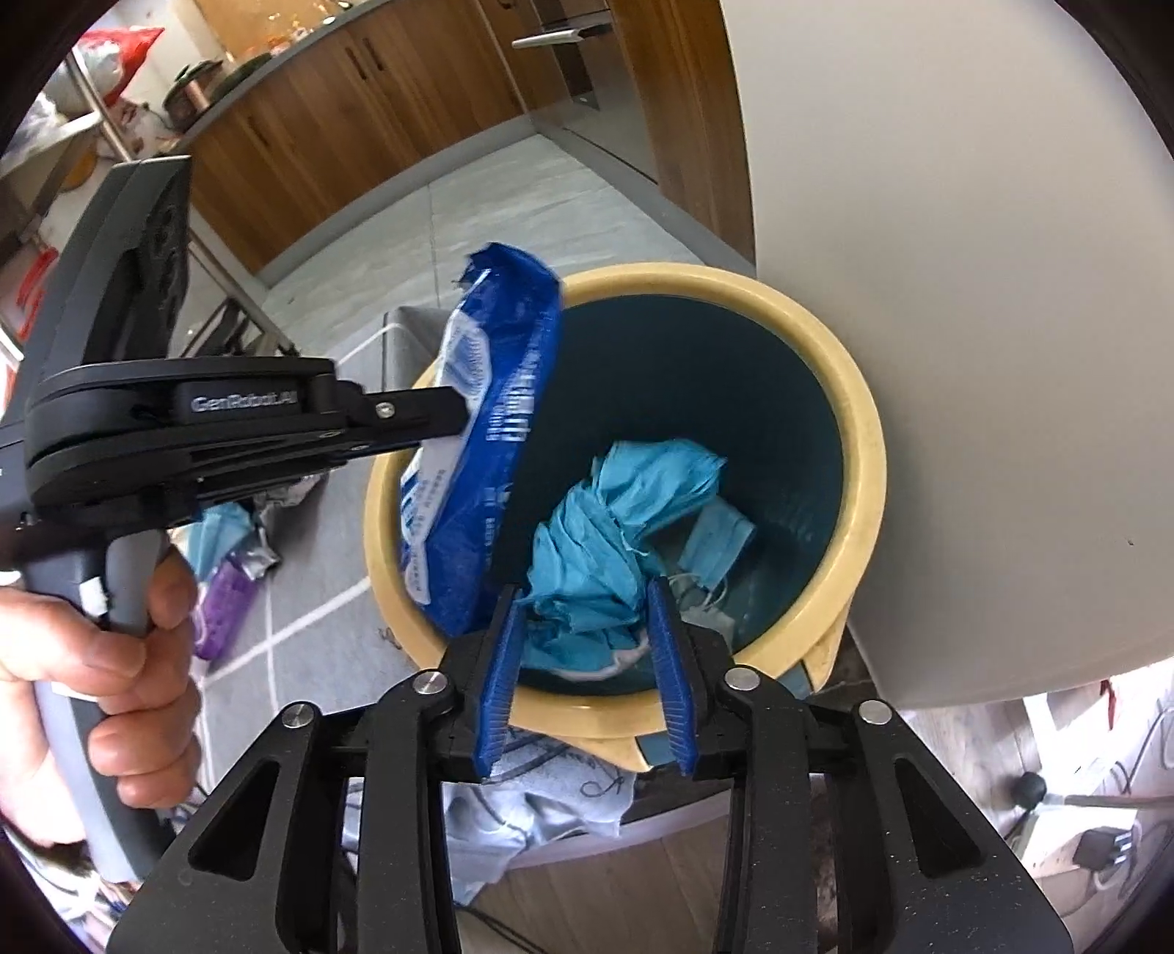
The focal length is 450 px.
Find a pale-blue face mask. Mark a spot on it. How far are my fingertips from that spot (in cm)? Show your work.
Where the fingertips would meet: pixel (592, 608), depth ≈ 12.9 cm
Pale-blue face mask: pixel (719, 538), depth ≈ 38.7 cm
Ahead = object depth - fingertip depth = 38.7 - 12.9 = 25.8 cm
Right of the fingertips ≈ 11.4 cm
Down from the fingertips ≈ 1.1 cm
Distance = √(ahead² + right² + down²) = √(25.8² + 11.4² + 1.1²) = 28.2 cm
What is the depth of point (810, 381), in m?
0.20
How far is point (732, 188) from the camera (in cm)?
40.4
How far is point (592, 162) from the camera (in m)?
0.88
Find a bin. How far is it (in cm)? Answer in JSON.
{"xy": [706, 356], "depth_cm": 27.3}
